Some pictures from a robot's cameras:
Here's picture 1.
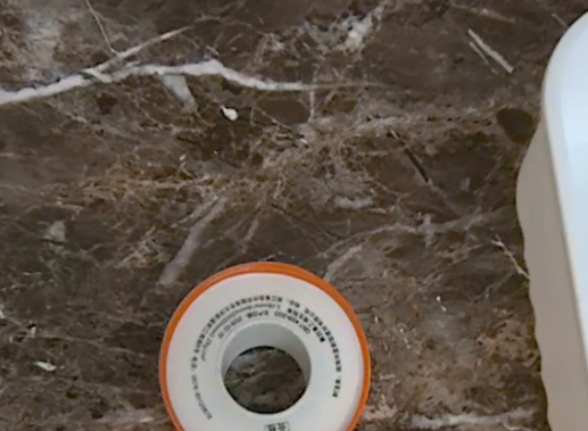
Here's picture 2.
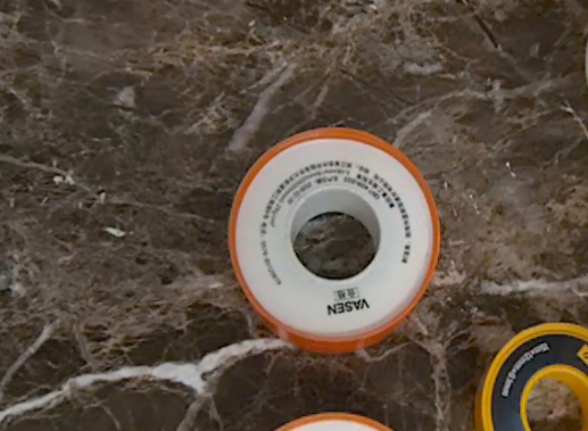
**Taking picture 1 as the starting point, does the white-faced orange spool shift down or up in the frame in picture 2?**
Up

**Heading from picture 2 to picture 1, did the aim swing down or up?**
Up

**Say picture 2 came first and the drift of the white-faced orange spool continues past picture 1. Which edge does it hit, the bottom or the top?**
The bottom

